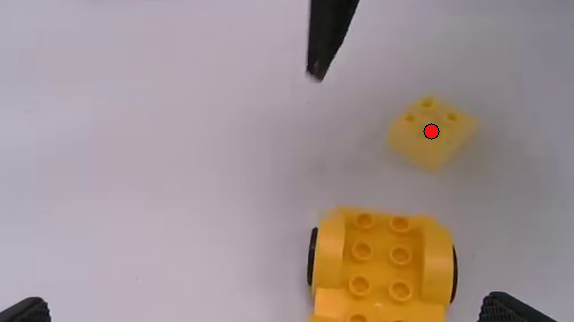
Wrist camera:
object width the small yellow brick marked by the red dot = 3.8 cm
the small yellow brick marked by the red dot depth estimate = 23.9 cm
